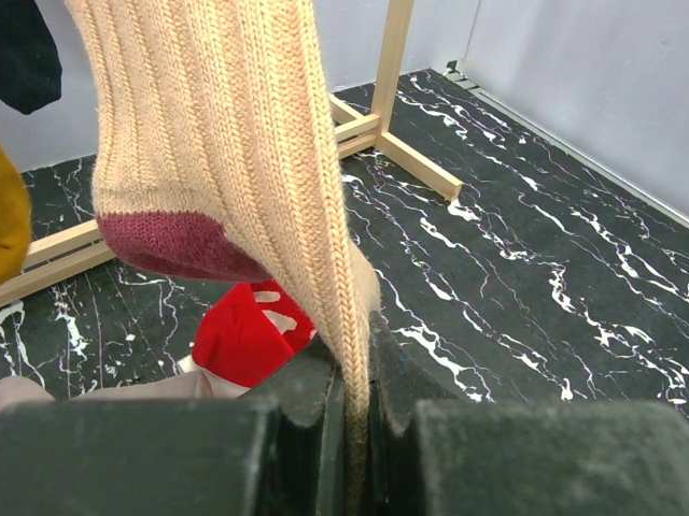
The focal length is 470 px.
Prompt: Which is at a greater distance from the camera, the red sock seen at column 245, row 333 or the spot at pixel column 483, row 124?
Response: spot at pixel column 483, row 124

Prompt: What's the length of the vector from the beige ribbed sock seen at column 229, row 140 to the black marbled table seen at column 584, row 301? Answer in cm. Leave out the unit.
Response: 45.2

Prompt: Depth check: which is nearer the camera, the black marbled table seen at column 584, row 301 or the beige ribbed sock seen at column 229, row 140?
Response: beige ribbed sock

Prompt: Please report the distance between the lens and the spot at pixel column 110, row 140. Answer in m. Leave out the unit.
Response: 0.119

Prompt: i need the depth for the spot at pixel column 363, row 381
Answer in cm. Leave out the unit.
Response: 9.1

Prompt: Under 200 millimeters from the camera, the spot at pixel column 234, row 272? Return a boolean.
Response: True

